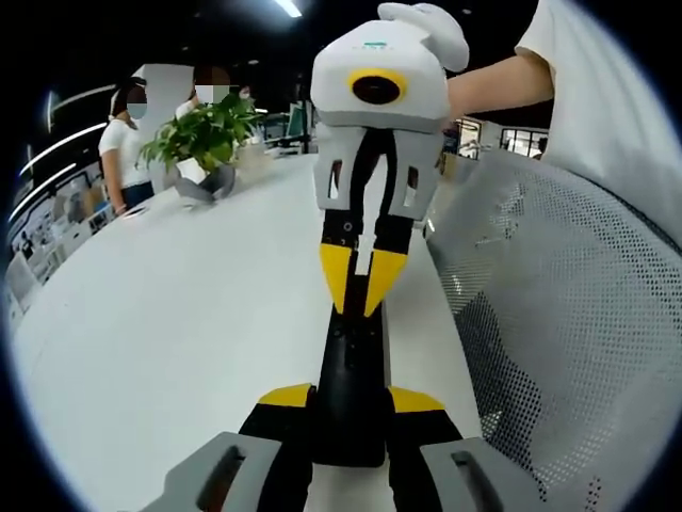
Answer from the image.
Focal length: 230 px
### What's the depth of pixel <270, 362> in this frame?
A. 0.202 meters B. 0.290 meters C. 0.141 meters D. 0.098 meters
C.

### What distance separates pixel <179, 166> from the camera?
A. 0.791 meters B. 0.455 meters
B.

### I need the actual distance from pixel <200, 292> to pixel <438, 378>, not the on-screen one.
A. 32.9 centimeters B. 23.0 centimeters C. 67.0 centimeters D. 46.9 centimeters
B.

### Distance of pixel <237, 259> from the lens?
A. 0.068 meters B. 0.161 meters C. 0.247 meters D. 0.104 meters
C.

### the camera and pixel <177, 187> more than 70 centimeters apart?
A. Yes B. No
B.

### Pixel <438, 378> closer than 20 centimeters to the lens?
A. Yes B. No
A.

